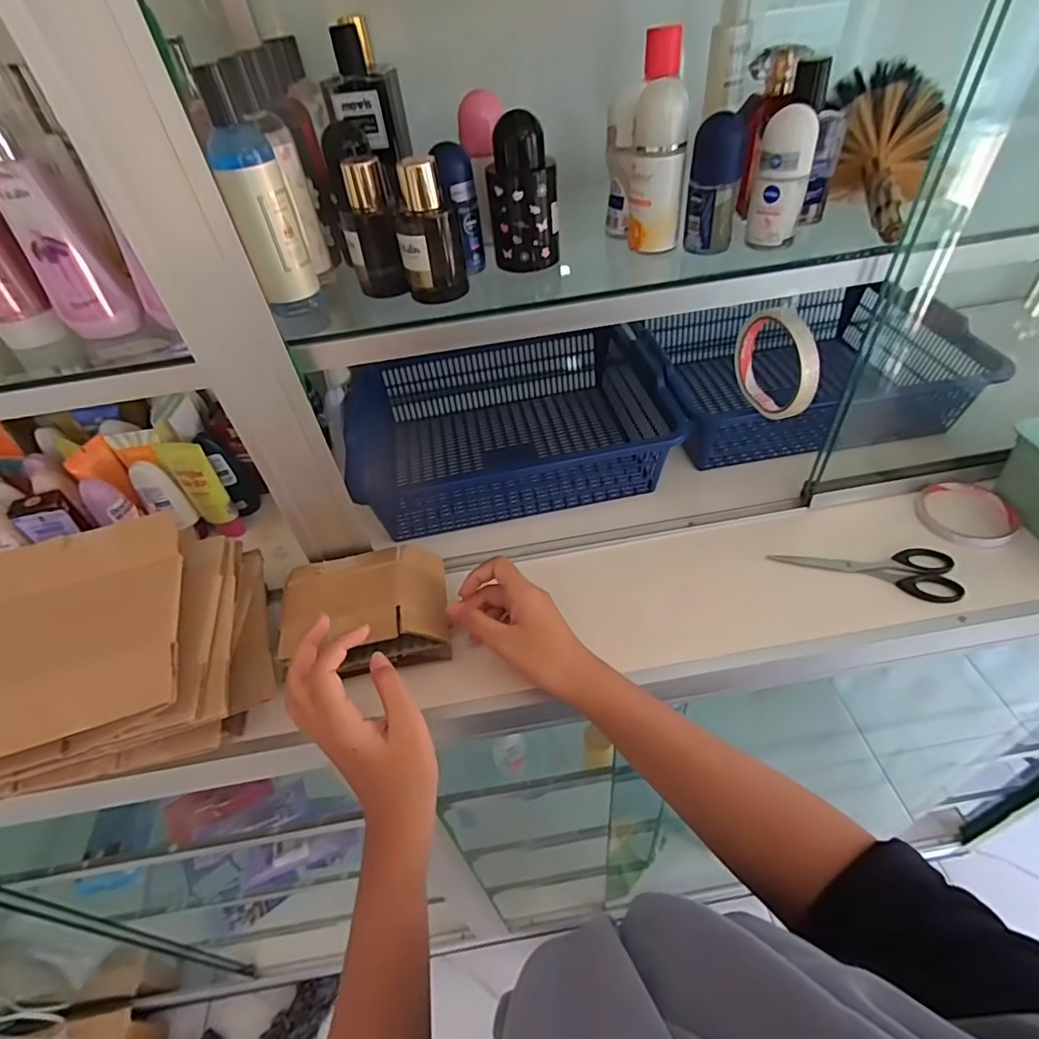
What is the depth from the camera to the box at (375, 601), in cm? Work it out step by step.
Edge pixels: (279, 628), (451, 628)
Real size across the view ≈ 15.0 cm
Size in pixels = 451 - 279 = 172 px
Focal length ≈ 550 px
Distance from the camera = focal length * real size / size in pixels = 550 * 15.0 / 172 = 48.0 cm
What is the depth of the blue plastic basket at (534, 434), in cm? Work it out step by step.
Edge pixels: (344, 466), (681, 411)
Real size across the view ≈ 40.8 cm
Size in pixels = sqrt((681 - 344)^2 + (466 - 411)^2) = 341 px
Distance from the camera = focal length * real size / size in pixels = 550 * 40.8 / 341 = 65.8 cm
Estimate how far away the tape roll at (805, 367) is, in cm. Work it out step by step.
Edge pixels: (777, 306), (777, 421)
Real size across the view ≈ 9.5 cm
Size in pixels = 421 - 306 = 115 px
Distance from the camera = focal length * real size / size in pixels = 550 * 9.5 / 115 = 45.4 cm
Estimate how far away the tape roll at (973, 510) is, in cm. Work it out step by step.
Edge pixels: (915, 502), (1019, 524)
Real size across the view ≈ 10.4 cm
Size in pixels = sqrt((1019 - 915)^2 + (524 - 502)^2) = 106 px
Distance from the camera = focal length * real size / size in pixels = 550 * 10.4 / 106 = 54.0 cm
